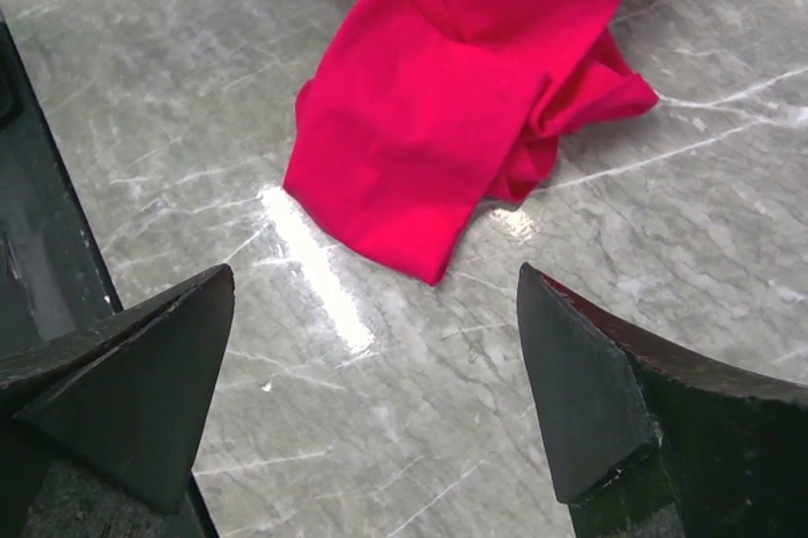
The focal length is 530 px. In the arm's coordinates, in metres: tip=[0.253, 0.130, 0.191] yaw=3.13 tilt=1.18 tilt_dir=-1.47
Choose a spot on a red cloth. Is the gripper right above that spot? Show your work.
Red cloth: at (474, 54)
Going straight down, the gripper lands at: (465, 328)
Gap right in the image ≈ 0.018 m
Gap up in the image ≈ 0.153 m
Image right, in the arm's axes = (cos(yaw), sin(yaw)) = (cos(3.13), sin(3.13)) = (-1.000, 0.012)
Image up, in the arm's axes = (-sin(yaw), cos(yaw)) = (-0.012, -1.000)
Move = gap right × image right + gap up × image up = 0.018 × (-1.000, 0.012) + 0.153 × (-0.012, -1.000) = (-0.020, -0.153) m
Target = tip + move = (0.253, 0.130) + (-0.020, -0.153) = (0.233, -0.023) m
Distance to move = √((-0.020)² + (-0.153)²) = 0.154 m
Lined up (within 0.02 m)? 0.154 ≥ 0.02, so no
